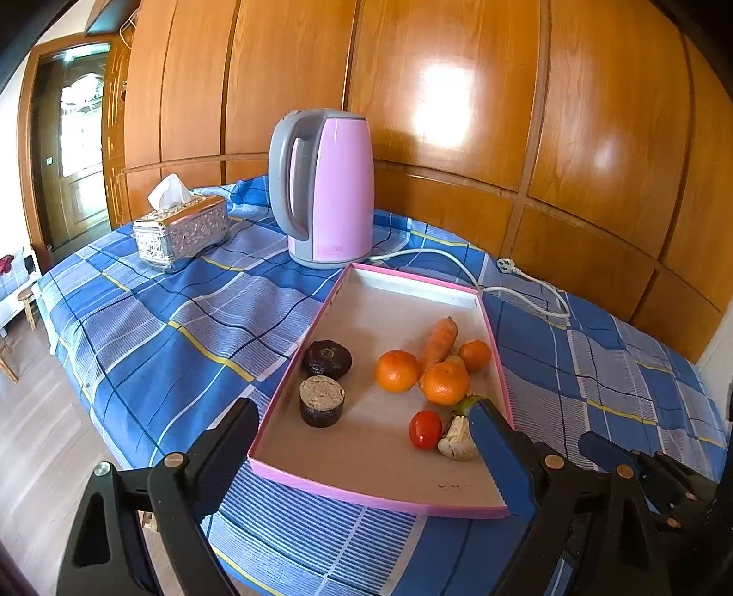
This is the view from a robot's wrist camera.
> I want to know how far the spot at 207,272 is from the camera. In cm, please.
41.2 cm.
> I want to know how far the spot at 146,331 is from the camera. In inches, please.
10.8 in.
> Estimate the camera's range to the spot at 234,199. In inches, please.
26.8 in.
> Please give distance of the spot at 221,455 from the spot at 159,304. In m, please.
0.362 m.
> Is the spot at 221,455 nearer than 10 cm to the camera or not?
Yes.
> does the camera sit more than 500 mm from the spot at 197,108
Yes.
